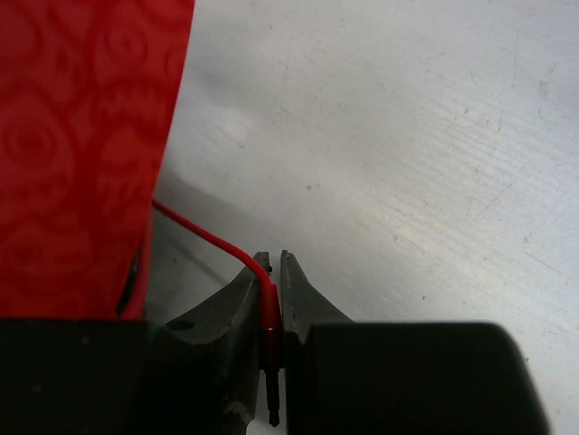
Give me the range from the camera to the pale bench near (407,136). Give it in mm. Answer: ~149 millimetres
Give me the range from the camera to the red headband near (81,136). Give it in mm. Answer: ~59 millimetres
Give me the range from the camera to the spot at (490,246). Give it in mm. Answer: ~136 millimetres
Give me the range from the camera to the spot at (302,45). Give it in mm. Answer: ~166 millimetres
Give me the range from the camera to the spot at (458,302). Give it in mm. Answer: ~136 millimetres
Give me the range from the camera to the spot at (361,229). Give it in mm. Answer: ~148 millimetres
